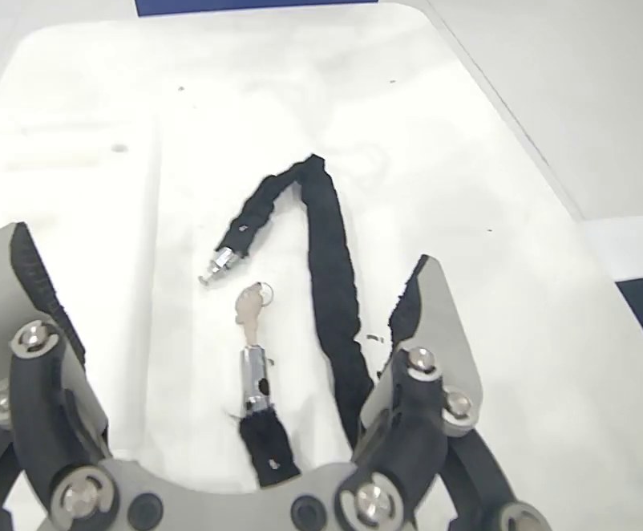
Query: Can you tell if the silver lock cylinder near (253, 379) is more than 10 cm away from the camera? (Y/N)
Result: Y
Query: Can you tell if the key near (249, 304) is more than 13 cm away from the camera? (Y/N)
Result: Y
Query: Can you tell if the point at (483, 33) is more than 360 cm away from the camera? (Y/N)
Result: N
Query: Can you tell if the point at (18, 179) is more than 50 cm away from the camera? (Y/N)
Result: N
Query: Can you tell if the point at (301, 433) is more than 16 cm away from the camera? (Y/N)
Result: Y
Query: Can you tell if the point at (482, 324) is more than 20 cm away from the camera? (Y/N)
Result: Y
